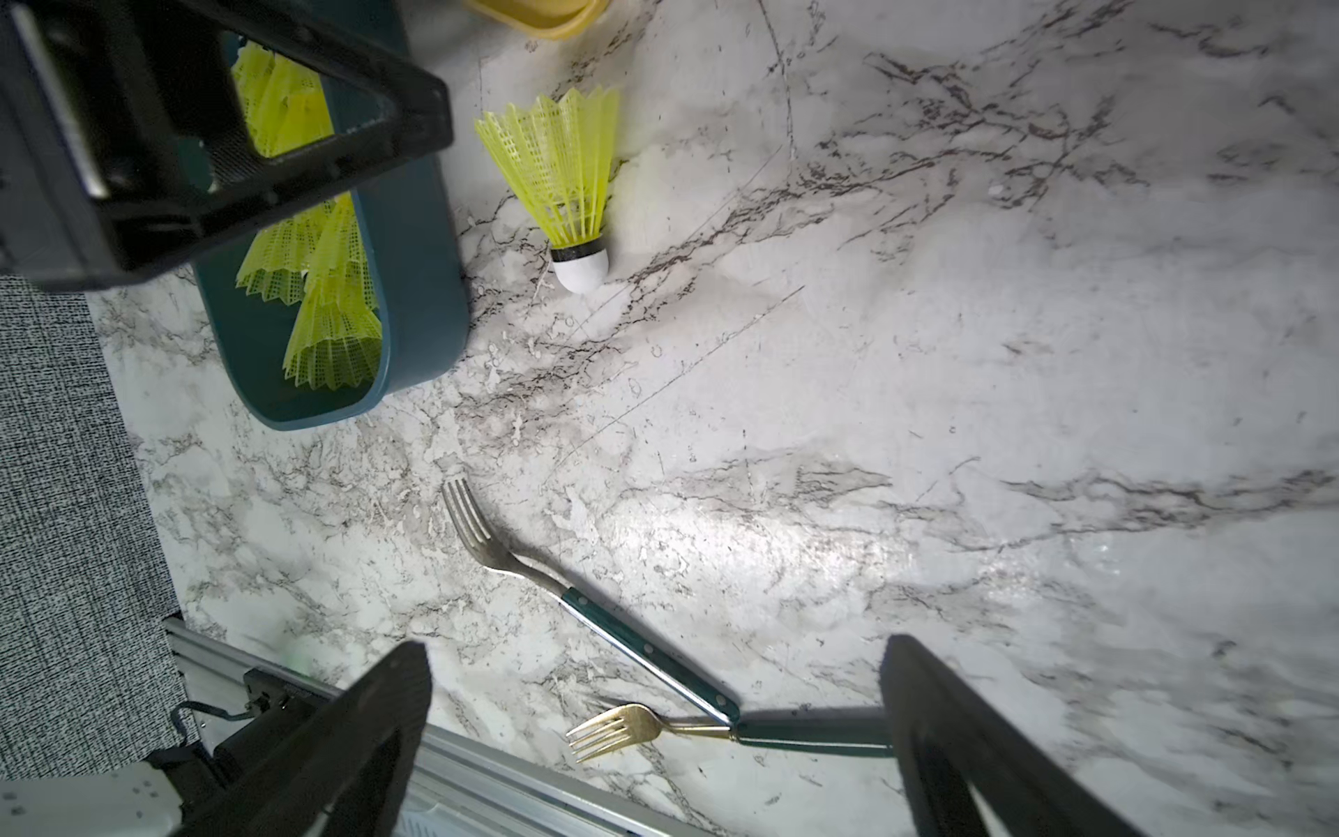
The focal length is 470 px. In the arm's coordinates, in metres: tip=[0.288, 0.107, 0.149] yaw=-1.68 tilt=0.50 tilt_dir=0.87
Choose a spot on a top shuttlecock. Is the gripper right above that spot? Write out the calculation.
Top shuttlecock: pixel (551, 144)
Spot straight below the gripper: (779, 466)
Gap right in the image ≈ -0.087 m
Gap up in the image ≈ 0.127 m
Image right, in the arm's axes = (cos(yaw), sin(yaw)) = (cos(-1.68), sin(-1.68)) = (-0.109, -0.994)
Image up, in the arm's axes = (-sin(yaw), cos(yaw)) = (0.994, -0.109)
Move = gap right · image right + gap up · image up = -0.087 · (-0.109, -0.994) + 0.127 · (0.994, -0.109) = (0.136, 0.073) m
Goal = tip + move = (0.288, 0.107) + (0.136, 0.073) = (0.424, 0.180) m
Distance to move = √(0.136² + 0.073²) = 0.154 m
Lined up (within 0.02 m)? 0.154 ≥ 0.02, so no
